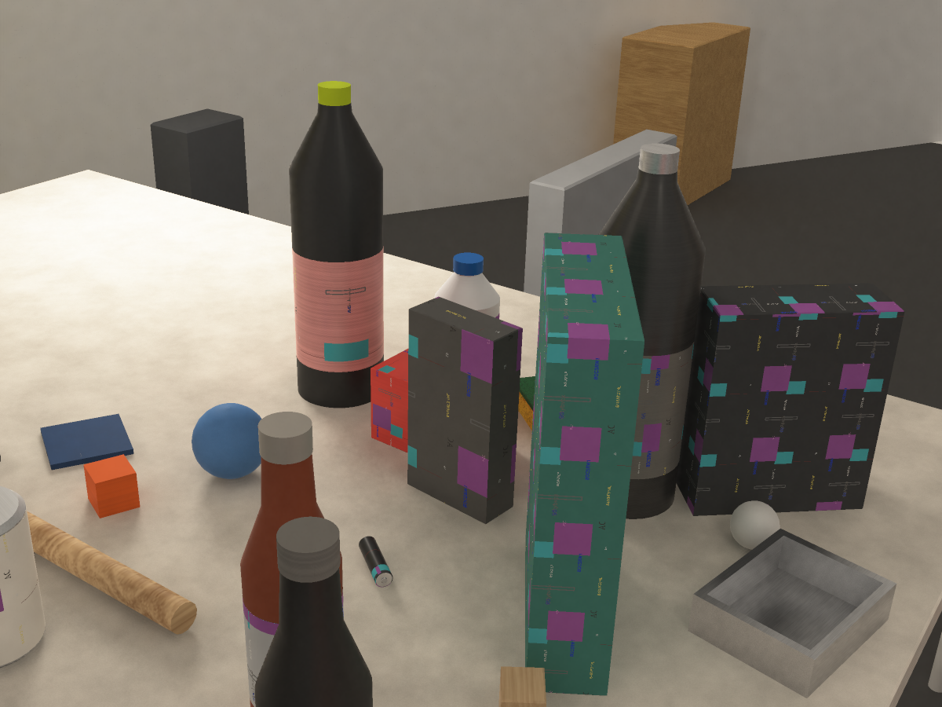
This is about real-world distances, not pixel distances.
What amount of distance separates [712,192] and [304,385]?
3.29 metres

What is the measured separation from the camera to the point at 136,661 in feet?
2.62

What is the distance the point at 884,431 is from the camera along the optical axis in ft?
3.70

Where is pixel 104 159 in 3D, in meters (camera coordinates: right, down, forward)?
(-1.076, -0.571, 3.364)

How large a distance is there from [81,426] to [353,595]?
0.36 m

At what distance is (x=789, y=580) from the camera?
2.960 ft

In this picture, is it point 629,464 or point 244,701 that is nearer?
point 629,464

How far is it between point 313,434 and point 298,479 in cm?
45.2

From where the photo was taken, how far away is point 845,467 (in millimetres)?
980

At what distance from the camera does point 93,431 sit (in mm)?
1072

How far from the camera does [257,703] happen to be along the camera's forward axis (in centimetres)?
57.6

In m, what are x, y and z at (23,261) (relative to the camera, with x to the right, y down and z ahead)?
(-0.571, -0.117, 1.462)

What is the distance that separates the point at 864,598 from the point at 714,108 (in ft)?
11.01

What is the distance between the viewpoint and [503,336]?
89.8 centimetres

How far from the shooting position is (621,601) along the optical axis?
87.7 centimetres

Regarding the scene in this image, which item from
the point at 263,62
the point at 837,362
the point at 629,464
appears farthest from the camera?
the point at 263,62

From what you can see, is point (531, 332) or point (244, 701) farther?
point (531, 332)
